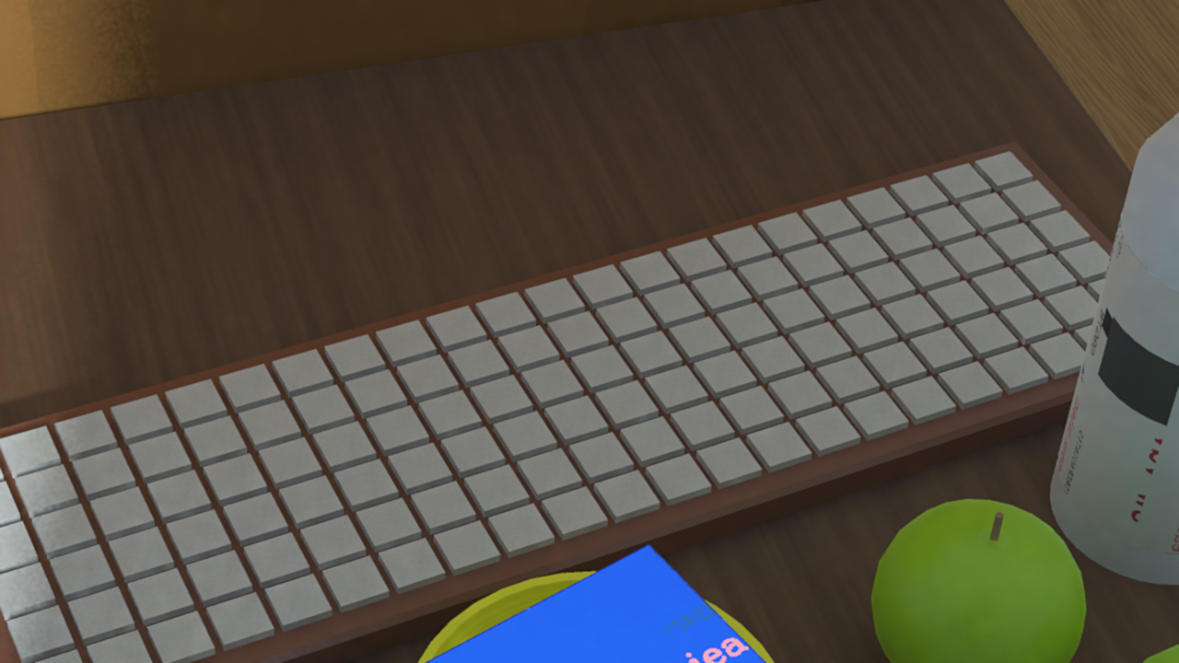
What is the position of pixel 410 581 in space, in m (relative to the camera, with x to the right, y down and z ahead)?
(-0.056, 0.078, 0.756)

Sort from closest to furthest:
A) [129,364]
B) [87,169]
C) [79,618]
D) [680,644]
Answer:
[680,644], [79,618], [129,364], [87,169]

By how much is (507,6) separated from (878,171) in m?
0.17

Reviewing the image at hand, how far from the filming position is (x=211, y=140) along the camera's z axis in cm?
93.8

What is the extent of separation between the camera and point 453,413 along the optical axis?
0.81m

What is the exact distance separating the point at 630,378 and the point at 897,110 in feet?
0.69

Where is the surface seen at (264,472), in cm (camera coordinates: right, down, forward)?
(-10.6, 4.6, 79.1)

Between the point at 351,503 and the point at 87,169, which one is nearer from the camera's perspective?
the point at 351,503

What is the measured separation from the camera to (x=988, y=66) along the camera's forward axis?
99.9 centimetres

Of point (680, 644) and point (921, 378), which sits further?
point (921, 378)

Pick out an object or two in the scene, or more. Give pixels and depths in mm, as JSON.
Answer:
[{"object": "keyboard", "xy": [548, 424], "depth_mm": 813}]

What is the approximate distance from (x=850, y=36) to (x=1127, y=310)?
0.989 ft

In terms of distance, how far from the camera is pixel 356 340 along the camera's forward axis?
835 millimetres

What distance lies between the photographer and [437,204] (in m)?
0.92

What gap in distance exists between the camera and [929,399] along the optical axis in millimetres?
828

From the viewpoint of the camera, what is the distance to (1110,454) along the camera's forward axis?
2.527 feet

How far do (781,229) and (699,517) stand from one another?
146 millimetres

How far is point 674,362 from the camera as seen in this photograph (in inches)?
32.87
